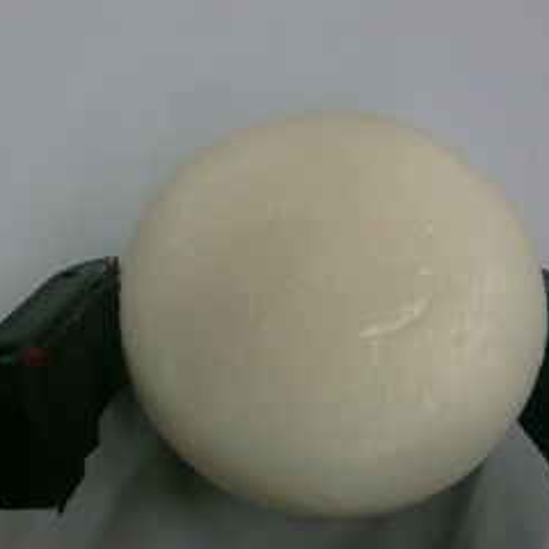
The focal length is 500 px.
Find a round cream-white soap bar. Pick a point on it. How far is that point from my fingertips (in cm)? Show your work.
Where the fingertips would meet: pixel (300, 307), depth ≈ 11.4 cm
Round cream-white soap bar: pixel (335, 323), depth ≈ 6.8 cm
Ahead = object depth - fingertip depth = 6.8 - 11.4 = -4.6 cm
Right of the fingertips ≈ 0.1 cm
Down from the fingertips ≈ -0.1 cm
Total distance = √(ahead² + right² + down²) = √((-4.6)² + 0.1² + (-0.1)²) = 4.6 cm
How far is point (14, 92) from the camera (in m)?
0.127
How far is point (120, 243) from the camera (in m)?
0.113
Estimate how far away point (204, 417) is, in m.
0.066
